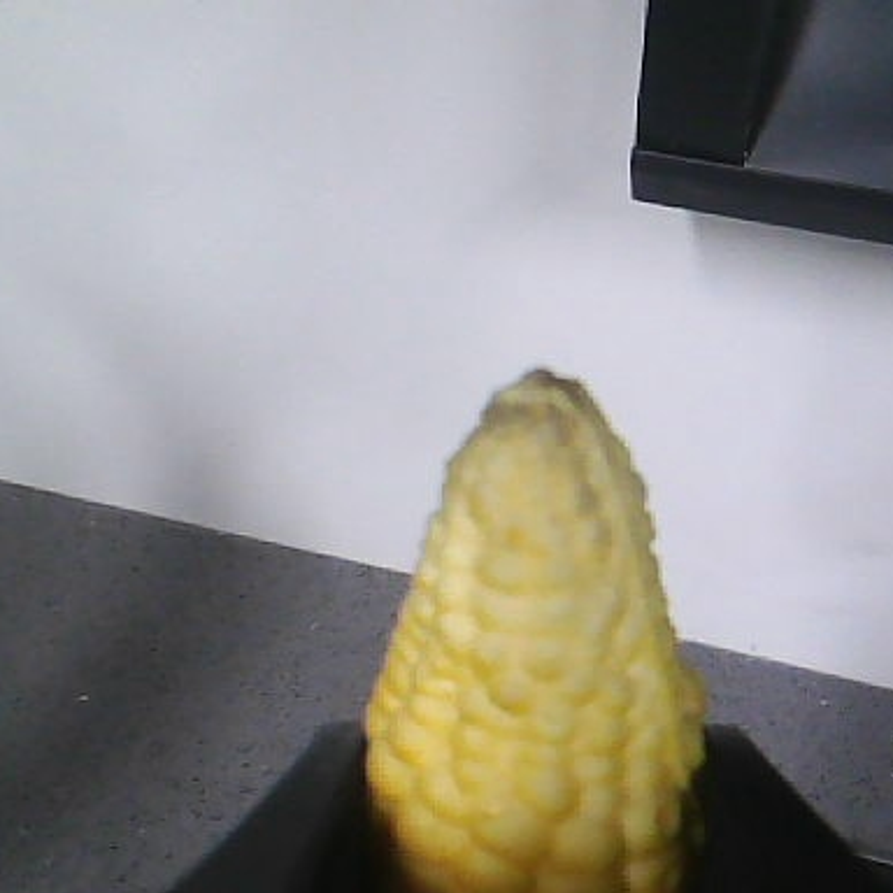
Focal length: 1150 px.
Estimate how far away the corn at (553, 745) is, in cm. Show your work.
True size ≈ 3.0 cm
Opposite edges: (370, 743), (700, 747)
Size in the image = √((700 − 370)² + (747 − 743)²) = 330 px
Distance from the camera = focal length × true size ÷ size in the image = 1150 × 3.0 ÷ 330 = 10.5 cm
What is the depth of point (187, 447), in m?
0.653
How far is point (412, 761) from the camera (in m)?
0.100
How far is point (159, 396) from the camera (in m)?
0.628
